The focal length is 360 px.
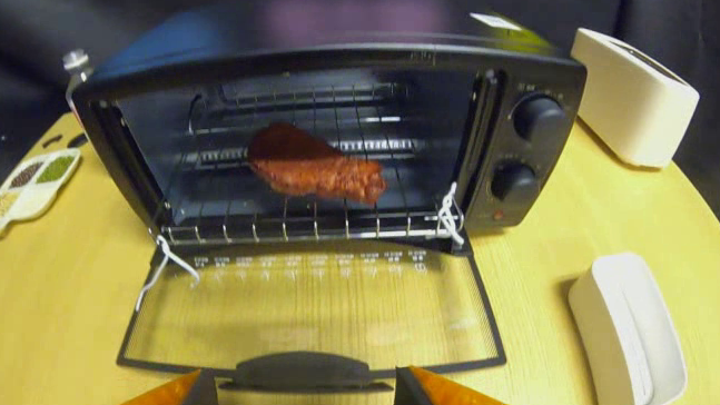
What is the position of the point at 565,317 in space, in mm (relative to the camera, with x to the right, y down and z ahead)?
(175, 102, 253)

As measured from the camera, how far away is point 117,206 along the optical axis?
1.129 ft

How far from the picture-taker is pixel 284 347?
9.21 inches

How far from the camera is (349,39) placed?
178mm

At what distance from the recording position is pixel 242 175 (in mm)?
343

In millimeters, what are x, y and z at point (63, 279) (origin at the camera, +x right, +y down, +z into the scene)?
(-291, 83, 266)

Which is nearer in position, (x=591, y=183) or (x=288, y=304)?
(x=288, y=304)

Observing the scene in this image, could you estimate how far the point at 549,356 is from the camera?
0.747 ft

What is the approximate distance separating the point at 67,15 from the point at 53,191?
0.469 m

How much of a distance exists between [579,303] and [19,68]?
1018mm

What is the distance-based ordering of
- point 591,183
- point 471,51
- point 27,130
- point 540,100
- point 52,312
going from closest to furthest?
point 471,51
point 540,100
point 52,312
point 591,183
point 27,130

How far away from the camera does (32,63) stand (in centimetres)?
47.9

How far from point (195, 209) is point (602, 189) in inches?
18.06

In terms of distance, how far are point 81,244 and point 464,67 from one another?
1.287 ft

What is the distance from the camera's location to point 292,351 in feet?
0.759

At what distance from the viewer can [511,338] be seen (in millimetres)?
242

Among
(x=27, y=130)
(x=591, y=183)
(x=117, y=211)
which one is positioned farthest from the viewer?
(x=27, y=130)

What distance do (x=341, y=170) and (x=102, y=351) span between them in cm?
25.5

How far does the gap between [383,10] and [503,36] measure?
0.094 m

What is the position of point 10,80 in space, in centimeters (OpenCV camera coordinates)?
(-74.1, -34.6, 47.4)

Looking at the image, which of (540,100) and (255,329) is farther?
(255,329)

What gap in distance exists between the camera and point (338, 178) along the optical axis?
0.254 metres

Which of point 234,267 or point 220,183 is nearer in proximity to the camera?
point 234,267
